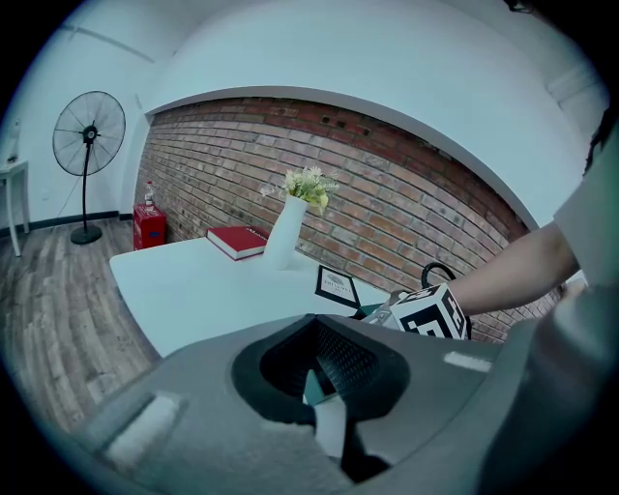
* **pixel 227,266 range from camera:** 374 mm.
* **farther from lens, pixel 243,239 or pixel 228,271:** Pixel 243,239.
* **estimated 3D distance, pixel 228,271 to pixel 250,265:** 77 mm.
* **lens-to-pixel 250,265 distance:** 426 mm.
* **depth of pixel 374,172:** 551 mm.
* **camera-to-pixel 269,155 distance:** 650 mm.
